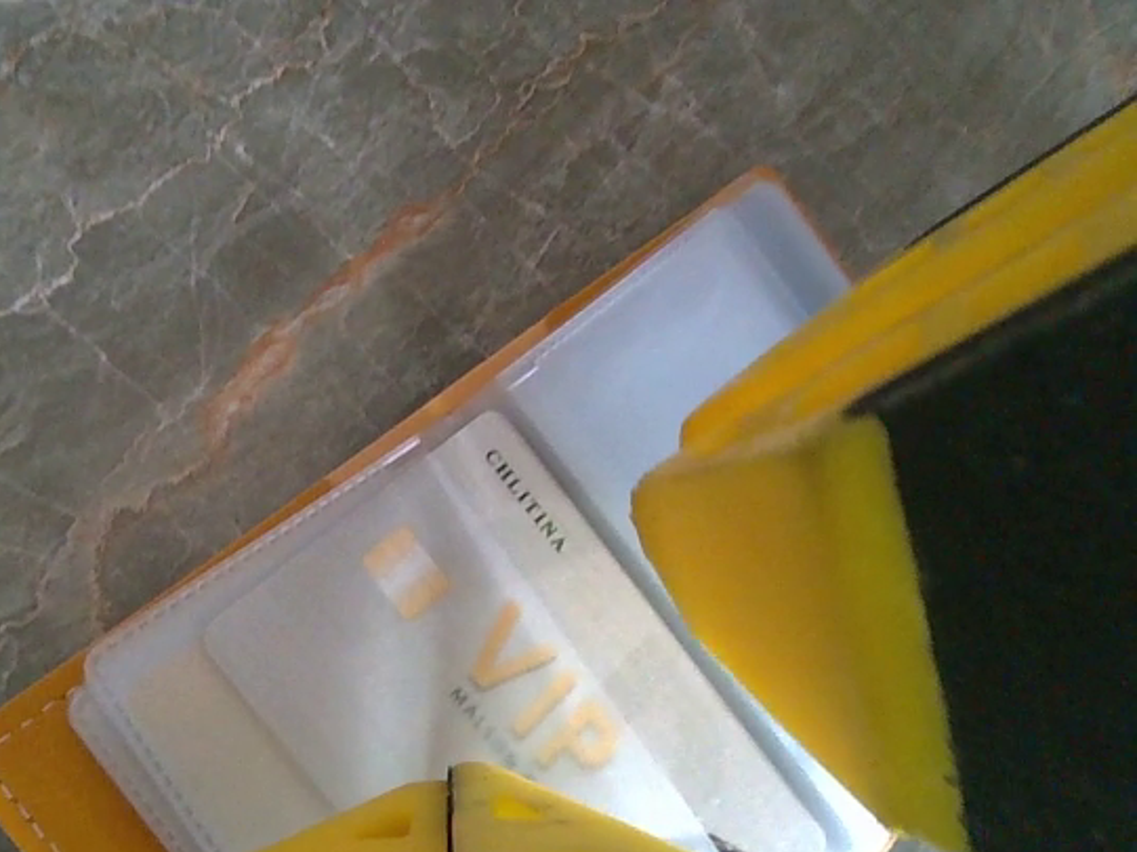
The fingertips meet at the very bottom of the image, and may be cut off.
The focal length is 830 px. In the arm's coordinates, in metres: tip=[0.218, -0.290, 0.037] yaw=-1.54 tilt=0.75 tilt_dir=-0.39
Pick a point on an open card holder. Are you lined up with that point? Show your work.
Open card holder: pixel (19, 768)
Spot straight below the gripper: (403, 789)
Gap right in the image: about -0.050 m
Gap up in the image: about 0.005 m
Image right, in the arm's axes = (cos(yaw), sin(yaw)) = (cos(-1.54), sin(-1.54)) = (0.031, -1.000)
Image up, in the arm's axes = (-sin(yaw), cos(yaw)) = (1.000, 0.031)
Move = gap right * image right + gap up * image up = -0.050 * (0.031, -1.000) + 0.005 * (1.000, 0.031) = (0.003, 0.050) m
Goal = tip + move = (0.218, -0.290) + (0.003, 0.050) = (0.221, -0.240) m
Length of the move = sqrt(0.003^2 + 0.050^2) = 0.050 m
Lined up (within 0.02 m)? 0.050 >= 0.02, so no
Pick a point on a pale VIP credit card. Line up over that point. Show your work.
Pale VIP credit card: pixel (497, 663)
Spot straight below the gripper: (403, 789)
Gap right in the image: about 0.011 m
Gap up in the image: about 0.017 m
Image right, in the arm's axes = (cos(yaw), sin(yaw)) = (cos(-1.54), sin(-1.54)) = (0.031, -1.000)
Image up, in the arm's axes = (-sin(yaw), cos(yaw)) = (1.000, 0.031)
Move = gap right * image right + gap up * image up = 0.011 * (0.031, -1.000) + 0.017 * (1.000, 0.031) = (0.017, -0.010) m
Goal = tip + move = (0.218, -0.290) + (0.017, -0.010) = (0.235, -0.300) m
Length of the move = sqrt(0.017^2 + (-0.010)^2) = 0.01972 m
Lined up before the move (within 0.02 m)? 0.01972 < 0.02, so yes
